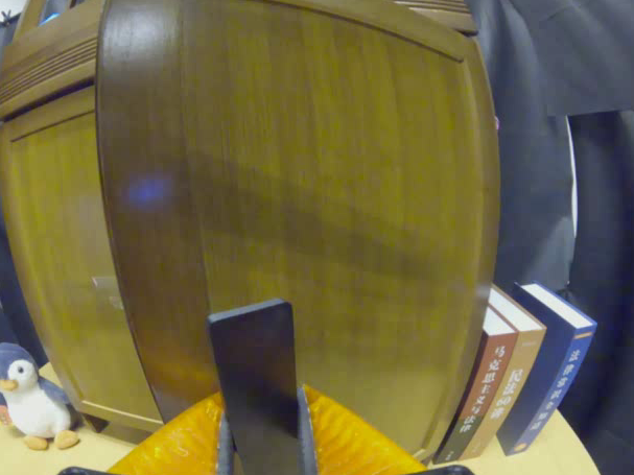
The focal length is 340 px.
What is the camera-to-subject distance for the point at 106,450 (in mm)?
384

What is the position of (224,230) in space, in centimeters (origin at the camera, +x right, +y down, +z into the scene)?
(-4.1, -0.4, 14.5)

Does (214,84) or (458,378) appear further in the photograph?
(458,378)

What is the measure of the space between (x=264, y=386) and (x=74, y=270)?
31.9 cm

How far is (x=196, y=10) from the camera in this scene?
11.6 cm

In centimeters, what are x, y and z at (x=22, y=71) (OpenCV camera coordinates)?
(-35.1, -25.6, 24.9)

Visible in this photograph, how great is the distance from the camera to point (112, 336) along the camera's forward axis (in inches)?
12.90

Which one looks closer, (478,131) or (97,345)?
(478,131)

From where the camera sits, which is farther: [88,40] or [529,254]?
[529,254]

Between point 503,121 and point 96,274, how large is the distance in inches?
43.13

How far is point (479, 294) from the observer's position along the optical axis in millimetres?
283

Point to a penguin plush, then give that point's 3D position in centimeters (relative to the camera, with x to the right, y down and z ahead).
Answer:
(28,396), at (-46.2, 29.1, 33.8)

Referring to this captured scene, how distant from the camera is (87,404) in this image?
14.82 inches

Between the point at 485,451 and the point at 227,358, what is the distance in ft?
1.92

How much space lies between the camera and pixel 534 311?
0.41m

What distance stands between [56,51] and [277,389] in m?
0.45

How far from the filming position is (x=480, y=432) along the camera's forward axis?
0.39 m

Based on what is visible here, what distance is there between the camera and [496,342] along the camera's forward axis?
1.113 ft
